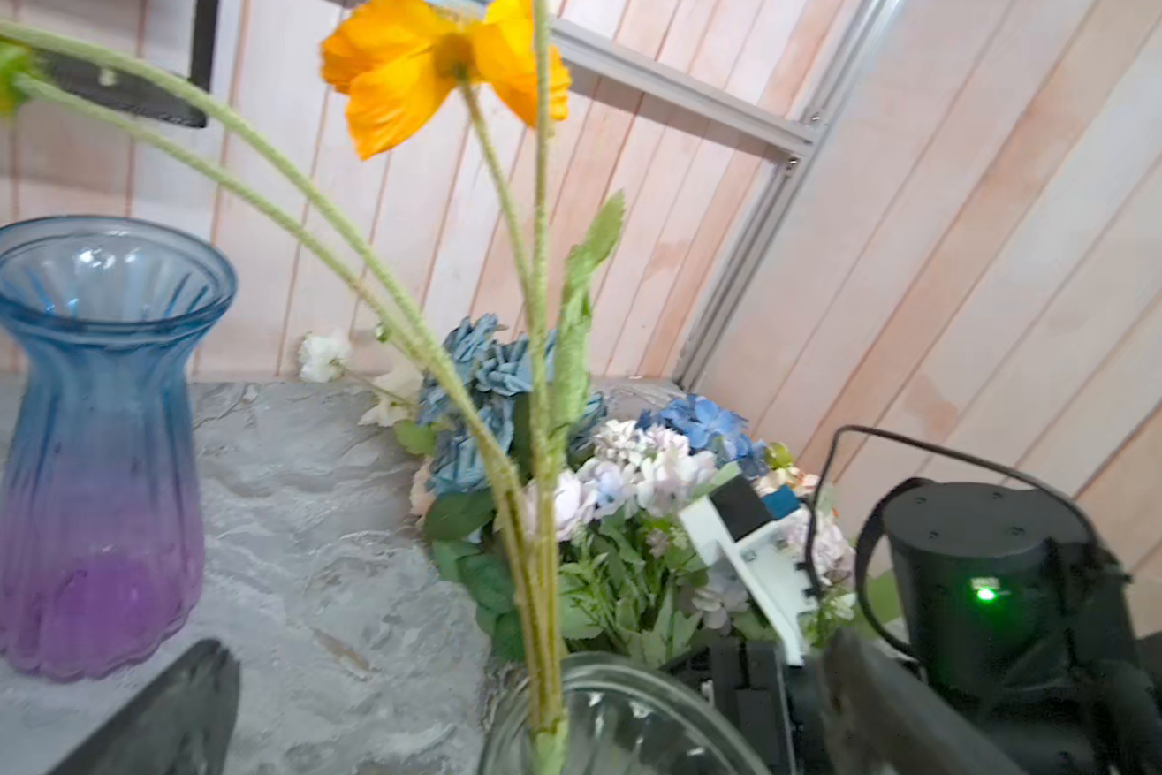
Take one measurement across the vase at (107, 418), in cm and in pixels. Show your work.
Actual size ≈ 22.8 cm
Opposite edges: (98, 216), (119, 666)
Apparent size = √((119 - 98)² + (666 - 216)²) = 450 px
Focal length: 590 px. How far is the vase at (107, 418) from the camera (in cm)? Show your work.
Distance from the camera = focal length × actual size / apparent size = 590 × 22.8 / 450 = 29.9 cm
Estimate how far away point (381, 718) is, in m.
0.365
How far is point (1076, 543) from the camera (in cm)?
21.9
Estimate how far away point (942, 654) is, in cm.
23.5
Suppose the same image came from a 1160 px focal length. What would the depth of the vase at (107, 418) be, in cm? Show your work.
Distance from the camera = focal length × actual size / apparent size = 1160 × 22.8 / 450 = 58.8 cm
